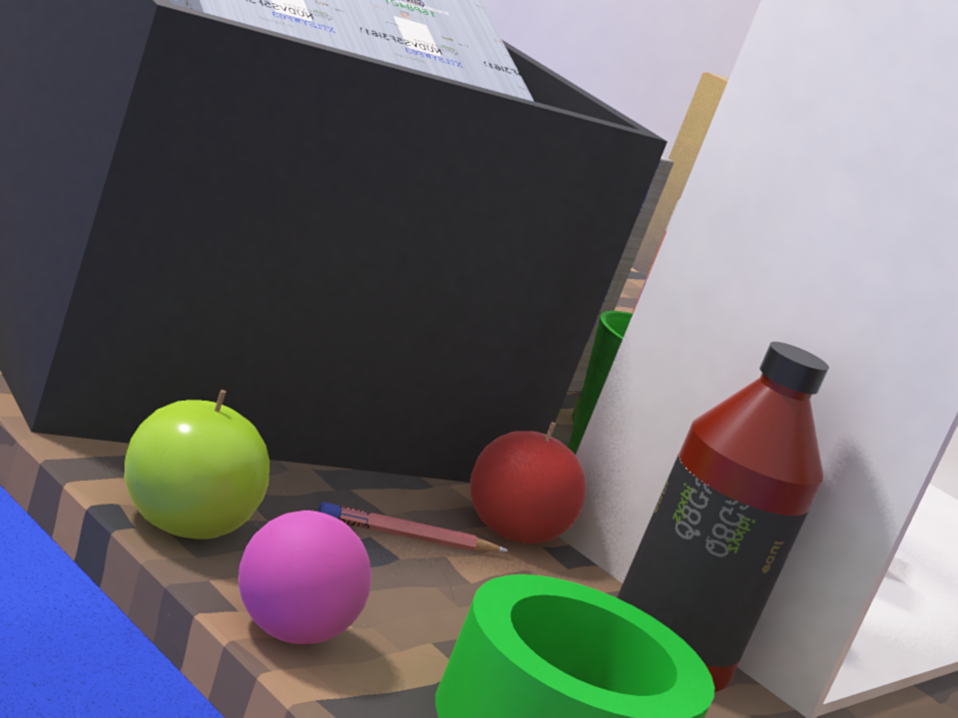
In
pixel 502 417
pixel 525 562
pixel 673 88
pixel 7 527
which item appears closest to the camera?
pixel 525 562

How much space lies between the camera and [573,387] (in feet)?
3.878

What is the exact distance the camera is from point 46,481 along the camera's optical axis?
2.599ft

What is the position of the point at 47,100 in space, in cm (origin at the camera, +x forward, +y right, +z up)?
(87.1, -22.5, 13.5)

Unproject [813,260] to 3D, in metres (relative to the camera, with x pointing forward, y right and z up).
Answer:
(0.826, 0.166, 0.049)

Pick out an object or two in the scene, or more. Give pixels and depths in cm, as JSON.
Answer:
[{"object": "pencil", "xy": [407, 529], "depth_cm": 85.6}, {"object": "bottle", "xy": [731, 512], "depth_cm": 78.2}]

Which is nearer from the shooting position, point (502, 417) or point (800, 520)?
point (800, 520)

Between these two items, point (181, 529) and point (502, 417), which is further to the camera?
point (502, 417)

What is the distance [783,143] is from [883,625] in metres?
0.300

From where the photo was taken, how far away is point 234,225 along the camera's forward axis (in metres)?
0.820

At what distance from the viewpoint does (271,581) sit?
2.266 feet

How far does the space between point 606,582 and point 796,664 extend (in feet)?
0.377

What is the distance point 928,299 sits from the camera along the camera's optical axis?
78.7 centimetres

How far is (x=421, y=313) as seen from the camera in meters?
0.893

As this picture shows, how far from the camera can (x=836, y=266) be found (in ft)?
2.684

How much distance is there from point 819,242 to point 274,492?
0.302 m

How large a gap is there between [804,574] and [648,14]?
253.0cm

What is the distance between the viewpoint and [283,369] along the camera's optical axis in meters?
0.870
